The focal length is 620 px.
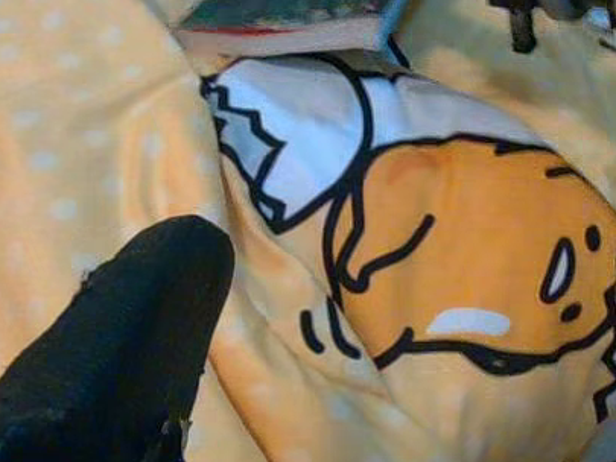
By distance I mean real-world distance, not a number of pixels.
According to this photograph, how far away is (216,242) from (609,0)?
9.32 inches

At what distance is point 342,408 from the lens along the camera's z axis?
0.25m

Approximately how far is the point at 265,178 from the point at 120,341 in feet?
0.80

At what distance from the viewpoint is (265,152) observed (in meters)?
0.32

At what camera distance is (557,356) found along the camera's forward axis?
28.0 cm

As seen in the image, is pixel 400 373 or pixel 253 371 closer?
pixel 253 371

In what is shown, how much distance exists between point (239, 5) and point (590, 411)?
0.29m

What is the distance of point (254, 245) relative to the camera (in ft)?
0.92

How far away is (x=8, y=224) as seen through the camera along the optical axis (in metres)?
0.28

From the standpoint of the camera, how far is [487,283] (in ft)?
0.93

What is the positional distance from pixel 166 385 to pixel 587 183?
268 millimetres

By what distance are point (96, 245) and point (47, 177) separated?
4.1 cm

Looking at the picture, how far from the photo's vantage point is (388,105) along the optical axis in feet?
1.10

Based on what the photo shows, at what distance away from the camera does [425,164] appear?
31.3cm

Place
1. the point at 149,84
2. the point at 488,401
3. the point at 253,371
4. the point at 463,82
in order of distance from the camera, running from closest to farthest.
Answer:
the point at 253,371
the point at 488,401
the point at 149,84
the point at 463,82

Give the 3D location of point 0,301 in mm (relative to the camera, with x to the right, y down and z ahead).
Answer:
(-125, 29, 268)

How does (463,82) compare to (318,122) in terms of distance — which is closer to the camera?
(318,122)

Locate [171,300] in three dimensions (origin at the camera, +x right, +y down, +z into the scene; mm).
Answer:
(-17, 9, 81)

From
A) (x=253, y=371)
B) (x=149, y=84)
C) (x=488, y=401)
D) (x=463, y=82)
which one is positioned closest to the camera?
(x=253, y=371)

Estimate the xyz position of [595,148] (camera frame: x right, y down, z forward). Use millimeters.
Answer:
(171, -49, 353)

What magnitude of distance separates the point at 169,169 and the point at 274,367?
4.05 inches

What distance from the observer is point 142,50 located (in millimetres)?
318

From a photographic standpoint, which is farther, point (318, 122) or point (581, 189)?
point (318, 122)
